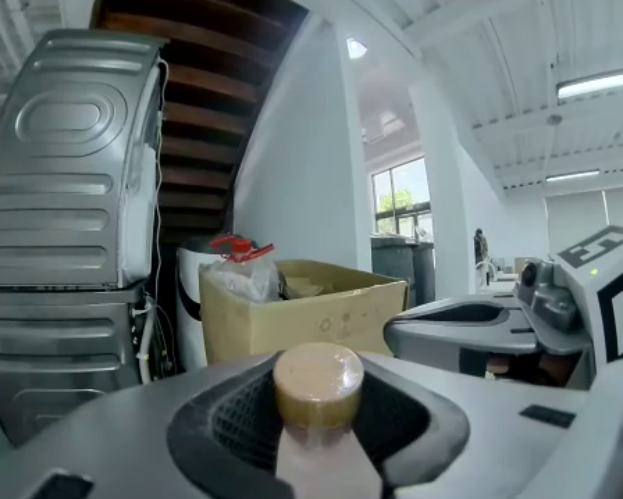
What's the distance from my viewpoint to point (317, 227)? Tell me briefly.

The distance from the camera to point (317, 227) is 1.07 m.

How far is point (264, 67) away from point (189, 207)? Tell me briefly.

Point (264, 67) and point (189, 207) are 1.39 m apart.

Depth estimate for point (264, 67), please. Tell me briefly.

In this image, the depth of point (264, 67) is roughly 1.17 m.

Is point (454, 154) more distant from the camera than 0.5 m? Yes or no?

Yes.

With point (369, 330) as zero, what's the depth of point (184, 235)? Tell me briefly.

Seen from the camera, point (184, 235) lies further off than point (369, 330) by about 1.53 m.

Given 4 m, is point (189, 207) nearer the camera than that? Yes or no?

Yes.

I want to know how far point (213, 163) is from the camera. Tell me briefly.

The camera sees point (213, 163) at a depth of 1.65 m.

